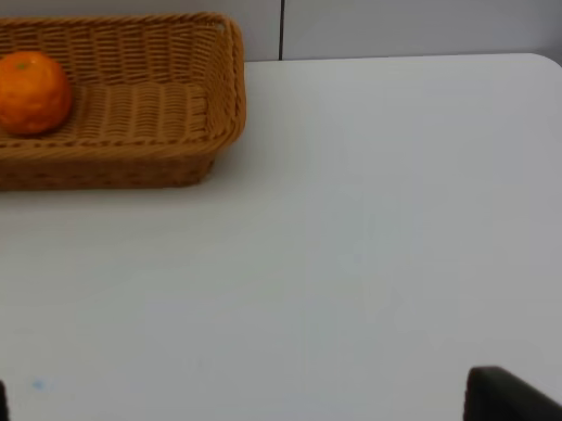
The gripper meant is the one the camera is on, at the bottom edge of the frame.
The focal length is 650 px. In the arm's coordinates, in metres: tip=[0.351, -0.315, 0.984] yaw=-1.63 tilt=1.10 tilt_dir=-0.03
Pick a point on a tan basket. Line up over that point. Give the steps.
Tan basket: pixel (192, 165)
Going straight down, the gripper lands: below the image
Error right in the image ~ -0.032 m
Error up in the image ~ 0.327 m
Image right, in the arm's axes = (cos(yaw), sin(yaw)) = (cos(-1.63), sin(-1.63)) = (-0.059, -0.998)
Image up, in the arm's axes = (-sin(yaw), cos(yaw)) = (0.998, -0.059)
Move = error right * image right + error up * image up = -0.032 * (-0.059, -0.998) + 0.327 * (0.998, -0.059) = (0.328, 0.013) m
Goal = tip + move = (0.351, -0.315) + (0.328, 0.013) = (0.679, -0.302) m
Distance to move = sqrt(0.328**2 + 0.013**2) = 0.328 m
Lined up before moving (within 0.02 m)? 0.328 >= 0.02, so no
